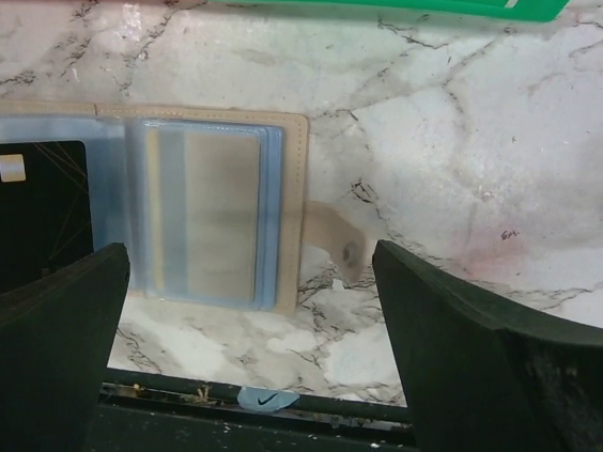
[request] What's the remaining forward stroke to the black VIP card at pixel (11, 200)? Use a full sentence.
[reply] The approach-axis offset between the TCP and the black VIP card at pixel (11, 200) is 27 mm.
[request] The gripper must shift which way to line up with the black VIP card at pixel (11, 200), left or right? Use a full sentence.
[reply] To center on the black VIP card at pixel (11, 200), the arm must translate left.
